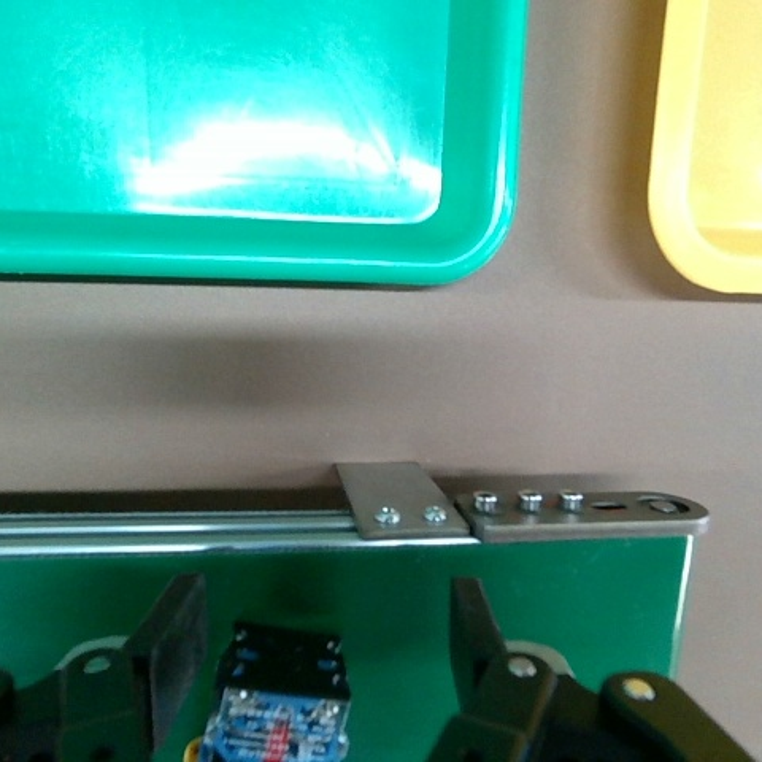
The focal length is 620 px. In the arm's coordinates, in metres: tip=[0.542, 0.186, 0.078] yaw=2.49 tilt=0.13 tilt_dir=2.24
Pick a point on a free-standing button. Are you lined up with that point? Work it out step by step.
Free-standing button: pixel (277, 699)
Spot straight below the gripper: (328, 580)
Error right in the image ≈ -0.015 m
Error up in the image ≈ -0.019 m
Image right, in the arm's axes = (cos(yaw), sin(yaw)) = (cos(2.49), sin(2.49)) = (-0.795, 0.606)
Image up, in the arm's axes = (-sin(yaw), cos(yaw)) = (-0.606, -0.795)
Move = error right · image right + error up · image up = -0.015 · (-0.795, 0.606) + (-0.019) · (-0.606, -0.795) = (0.023, 0.006) m
Target = tip + move = (0.542, 0.186) + (0.023, 0.006) = (0.565, 0.192) m
Distance to move = √(0.023² + 0.006²) = 0.024 m
Lined up (within 0.02 m)? 0.024 ≥ 0.02, so no
